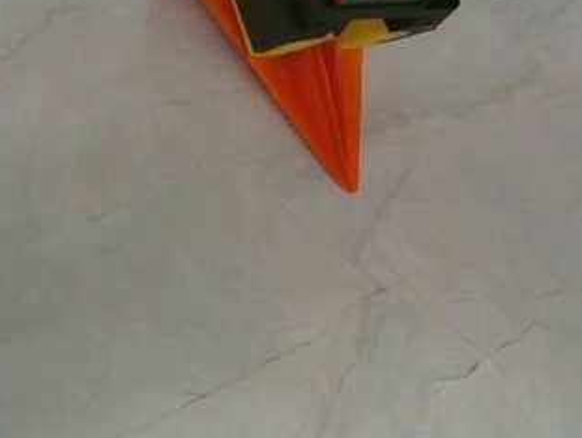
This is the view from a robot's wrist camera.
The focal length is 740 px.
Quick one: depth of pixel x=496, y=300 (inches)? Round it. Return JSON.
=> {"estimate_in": 14}
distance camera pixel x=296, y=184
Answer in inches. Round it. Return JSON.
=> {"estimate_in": 13}
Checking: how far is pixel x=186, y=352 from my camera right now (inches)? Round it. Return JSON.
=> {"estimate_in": 11}
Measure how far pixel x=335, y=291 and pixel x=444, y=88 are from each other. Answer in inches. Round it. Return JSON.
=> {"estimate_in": 6}
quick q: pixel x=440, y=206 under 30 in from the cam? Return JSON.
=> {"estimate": true}
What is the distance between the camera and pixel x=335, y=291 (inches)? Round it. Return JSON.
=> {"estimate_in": 12}
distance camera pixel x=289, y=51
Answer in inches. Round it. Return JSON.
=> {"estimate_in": 13}
